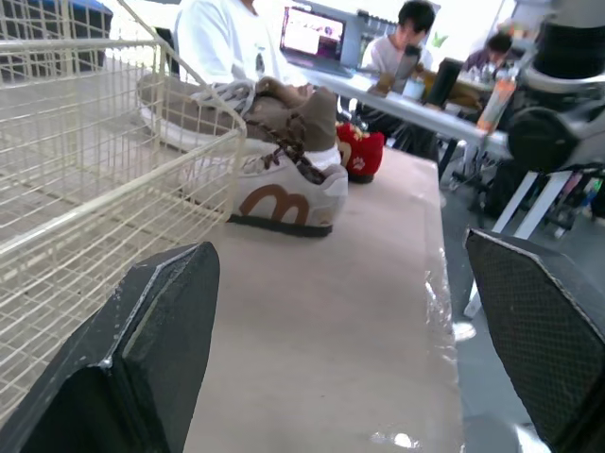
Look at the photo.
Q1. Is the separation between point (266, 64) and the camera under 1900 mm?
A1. yes

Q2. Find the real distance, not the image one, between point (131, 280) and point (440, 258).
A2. 378 mm

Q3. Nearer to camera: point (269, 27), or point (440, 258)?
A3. point (440, 258)

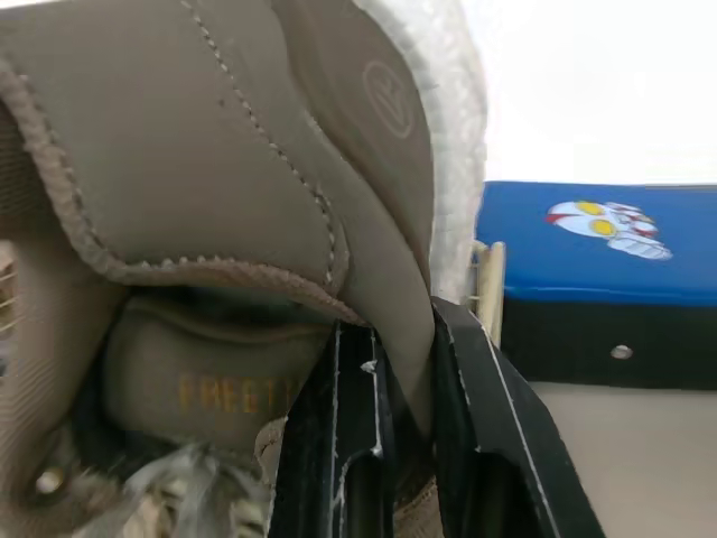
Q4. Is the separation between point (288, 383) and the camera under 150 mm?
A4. yes

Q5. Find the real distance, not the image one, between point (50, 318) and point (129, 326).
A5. 15 mm

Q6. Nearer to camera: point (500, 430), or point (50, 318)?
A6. point (500, 430)

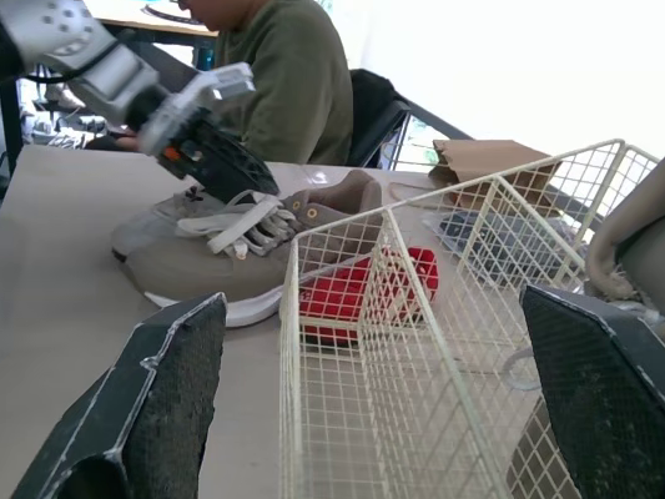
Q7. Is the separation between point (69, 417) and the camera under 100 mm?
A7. yes

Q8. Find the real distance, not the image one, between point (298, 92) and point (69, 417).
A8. 884 mm

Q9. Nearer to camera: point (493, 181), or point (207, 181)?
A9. point (493, 181)

